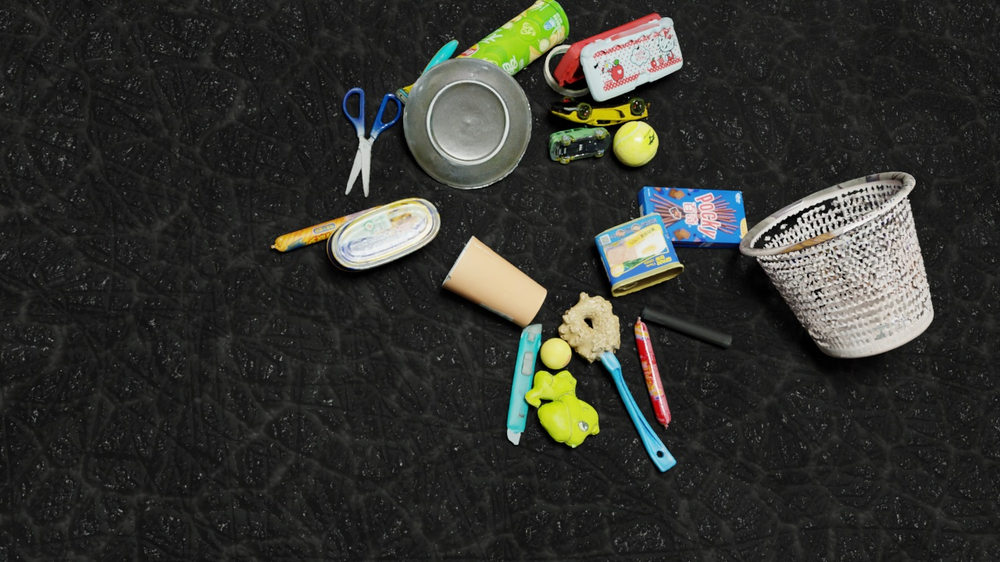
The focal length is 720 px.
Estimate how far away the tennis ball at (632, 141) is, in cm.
105.1
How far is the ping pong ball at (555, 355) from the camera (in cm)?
93.6
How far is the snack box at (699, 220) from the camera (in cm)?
105.1
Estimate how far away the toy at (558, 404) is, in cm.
91.9
